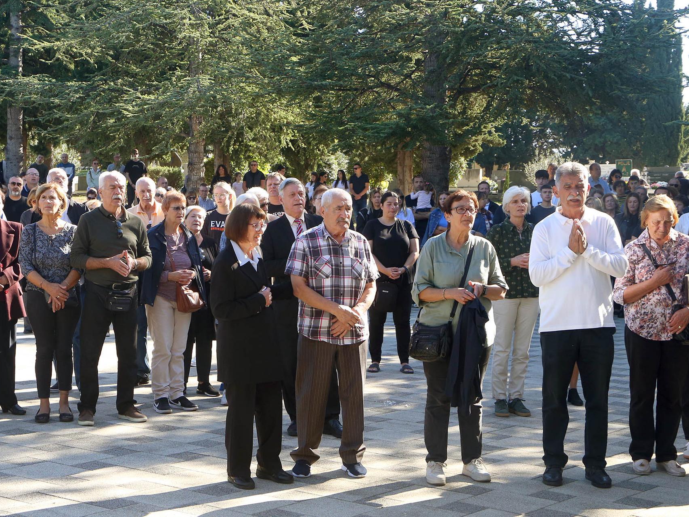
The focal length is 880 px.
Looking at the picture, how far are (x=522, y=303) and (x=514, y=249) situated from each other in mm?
482

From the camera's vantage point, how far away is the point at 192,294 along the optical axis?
25.7ft

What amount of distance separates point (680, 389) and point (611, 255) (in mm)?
1100

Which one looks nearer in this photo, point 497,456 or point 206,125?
point 497,456

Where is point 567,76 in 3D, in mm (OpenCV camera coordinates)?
(5625, -4572, 22226)

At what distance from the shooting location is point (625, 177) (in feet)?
102

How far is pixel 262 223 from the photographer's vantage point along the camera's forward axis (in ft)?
19.0

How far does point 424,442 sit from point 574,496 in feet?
4.43

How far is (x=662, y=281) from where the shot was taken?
18.9 feet

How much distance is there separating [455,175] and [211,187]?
1391cm

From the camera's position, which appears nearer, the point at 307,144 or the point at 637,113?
the point at 637,113

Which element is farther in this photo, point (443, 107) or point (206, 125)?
point (206, 125)

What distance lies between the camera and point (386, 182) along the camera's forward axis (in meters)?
39.4

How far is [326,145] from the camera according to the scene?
27699mm

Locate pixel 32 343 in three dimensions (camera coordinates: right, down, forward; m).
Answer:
(-3.98, 1.09, 11.21)

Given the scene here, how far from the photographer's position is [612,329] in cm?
555

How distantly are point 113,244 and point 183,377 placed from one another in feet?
4.97

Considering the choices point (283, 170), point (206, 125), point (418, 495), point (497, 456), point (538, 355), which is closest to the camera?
point (418, 495)

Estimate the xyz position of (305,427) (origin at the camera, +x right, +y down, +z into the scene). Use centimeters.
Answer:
(-26, 111, 577)

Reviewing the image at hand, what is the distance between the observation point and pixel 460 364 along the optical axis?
5515 mm

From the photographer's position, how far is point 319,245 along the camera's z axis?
581 cm

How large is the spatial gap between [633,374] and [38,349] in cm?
472

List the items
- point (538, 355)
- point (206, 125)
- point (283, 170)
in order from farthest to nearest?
point (206, 125) → point (283, 170) → point (538, 355)
